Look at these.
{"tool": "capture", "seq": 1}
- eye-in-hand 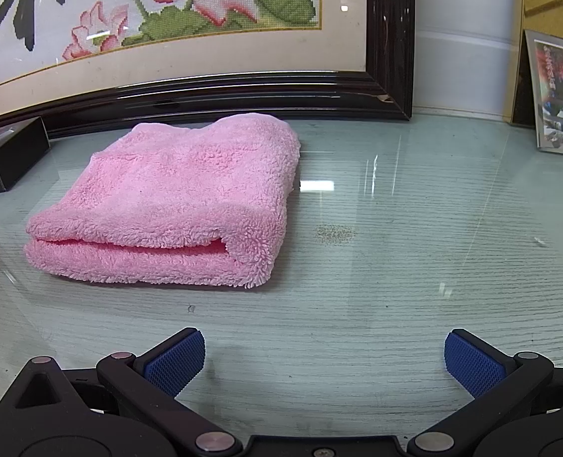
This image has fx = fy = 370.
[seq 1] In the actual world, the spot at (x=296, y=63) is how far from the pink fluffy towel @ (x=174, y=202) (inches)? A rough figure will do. 9 in
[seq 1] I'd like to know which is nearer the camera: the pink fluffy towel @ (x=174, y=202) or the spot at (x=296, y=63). the pink fluffy towel @ (x=174, y=202)
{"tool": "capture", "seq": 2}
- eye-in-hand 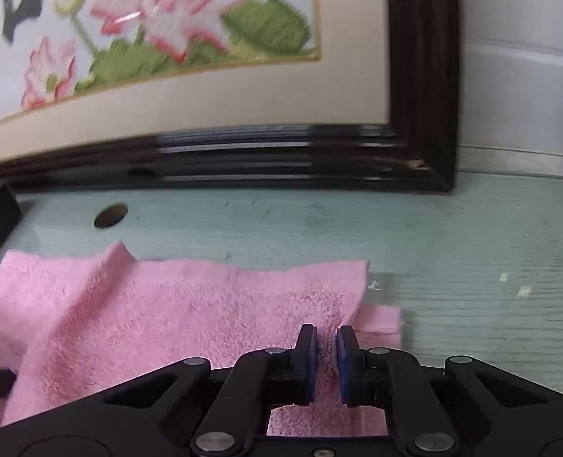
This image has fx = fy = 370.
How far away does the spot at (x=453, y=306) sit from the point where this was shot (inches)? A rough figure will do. 7 in
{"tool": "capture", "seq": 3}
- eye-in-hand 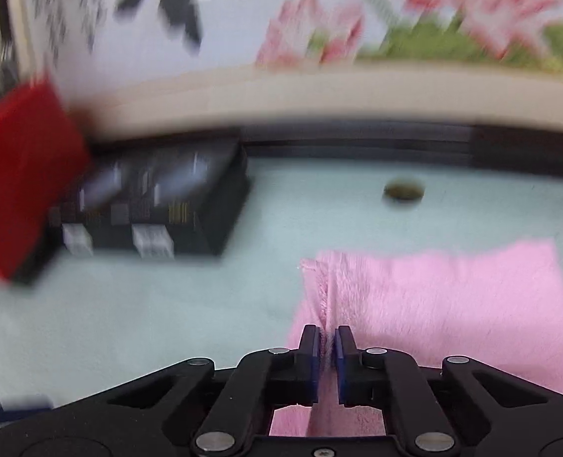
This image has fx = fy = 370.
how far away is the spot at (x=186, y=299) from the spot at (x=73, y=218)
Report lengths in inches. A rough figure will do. 6 in
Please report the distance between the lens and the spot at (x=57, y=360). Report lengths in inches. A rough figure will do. 10 in
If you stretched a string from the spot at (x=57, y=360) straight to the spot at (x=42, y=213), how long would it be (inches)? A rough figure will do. 6 in
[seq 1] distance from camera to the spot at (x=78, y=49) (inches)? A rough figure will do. 15 in
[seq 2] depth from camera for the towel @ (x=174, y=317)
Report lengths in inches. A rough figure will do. 7 in
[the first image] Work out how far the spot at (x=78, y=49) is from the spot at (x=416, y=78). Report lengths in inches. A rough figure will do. 16 in
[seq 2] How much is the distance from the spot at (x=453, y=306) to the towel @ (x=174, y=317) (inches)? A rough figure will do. 6 in
